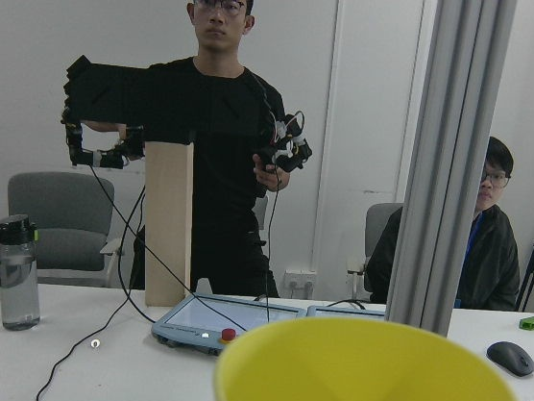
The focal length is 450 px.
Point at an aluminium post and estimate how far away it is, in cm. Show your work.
Location: (461, 162)
Endpoints: (412, 154), (482, 168)
Apparent size = √((482 − 412)² + (168 − 154)²) = 71 px
Actual size ≈ 6.6 cm
Distance = focal length × actual size / apparent size = 450 × 6.6 / 71 = 41.8 cm
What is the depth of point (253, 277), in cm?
139.3
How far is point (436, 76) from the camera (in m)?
0.399
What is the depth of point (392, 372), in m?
0.142
